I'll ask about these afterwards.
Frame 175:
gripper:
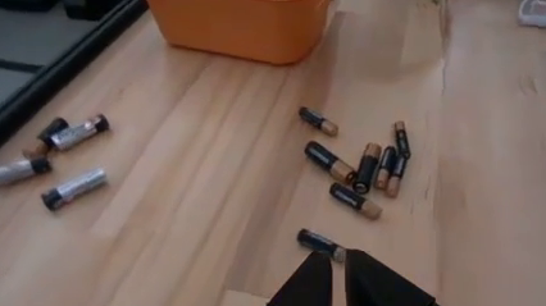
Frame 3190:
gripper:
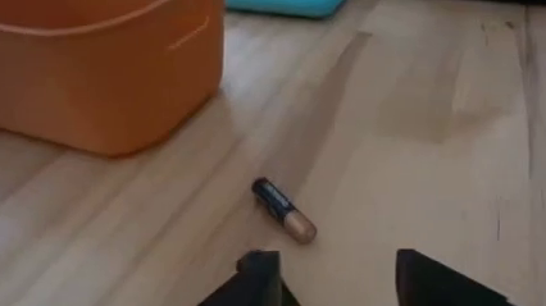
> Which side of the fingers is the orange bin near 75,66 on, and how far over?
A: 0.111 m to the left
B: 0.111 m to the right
A
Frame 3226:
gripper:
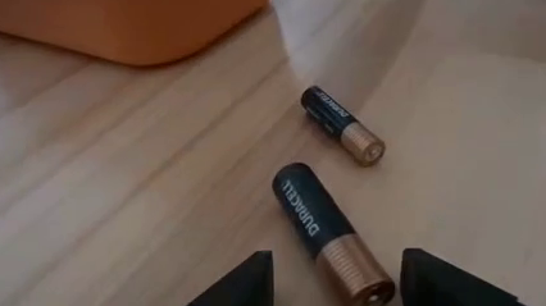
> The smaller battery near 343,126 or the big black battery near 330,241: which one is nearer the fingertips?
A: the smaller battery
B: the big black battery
B
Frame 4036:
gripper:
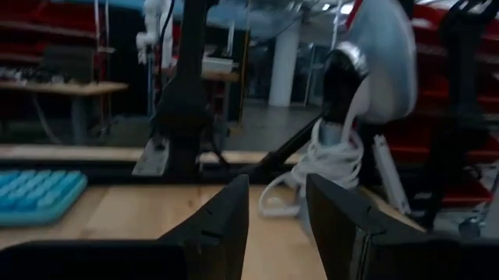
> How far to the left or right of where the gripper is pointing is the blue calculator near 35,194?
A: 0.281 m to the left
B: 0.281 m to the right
A
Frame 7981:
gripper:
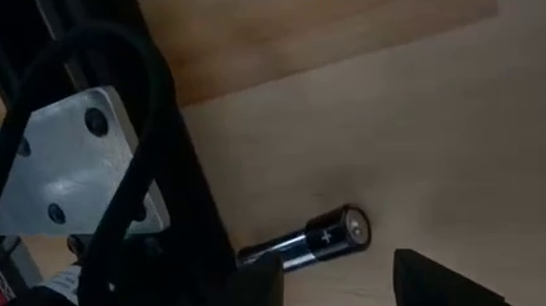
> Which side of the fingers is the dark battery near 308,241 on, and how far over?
0.006 m to the left
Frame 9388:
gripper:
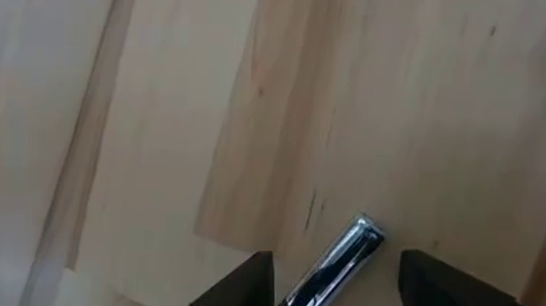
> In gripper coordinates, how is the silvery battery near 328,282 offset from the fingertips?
0.001 m to the left, 0.005 m down and 0.003 m forward
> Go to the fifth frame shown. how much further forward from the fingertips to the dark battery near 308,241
0.016 m
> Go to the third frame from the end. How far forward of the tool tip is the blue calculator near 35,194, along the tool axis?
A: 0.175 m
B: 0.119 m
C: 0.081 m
A
